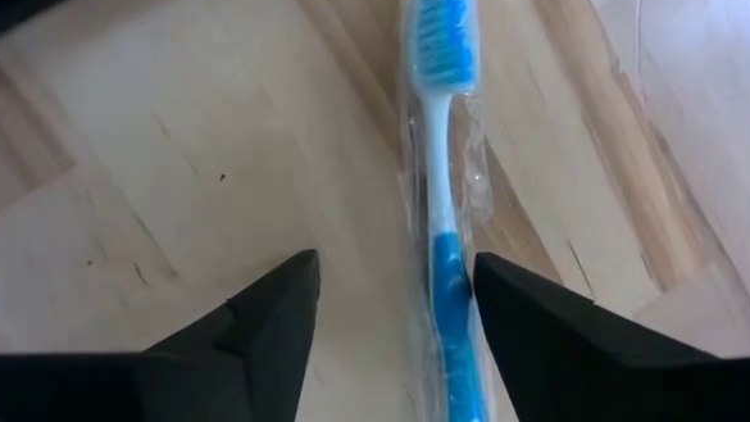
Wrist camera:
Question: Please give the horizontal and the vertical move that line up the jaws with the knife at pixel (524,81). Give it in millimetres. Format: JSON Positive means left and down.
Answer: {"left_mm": null, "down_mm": null}

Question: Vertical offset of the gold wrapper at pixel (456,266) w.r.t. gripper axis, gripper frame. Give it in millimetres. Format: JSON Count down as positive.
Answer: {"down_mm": null}

Question: Give the pixel coordinates of a wrapped toothbrush. Format: JSON
Answer: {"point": [444, 204]}

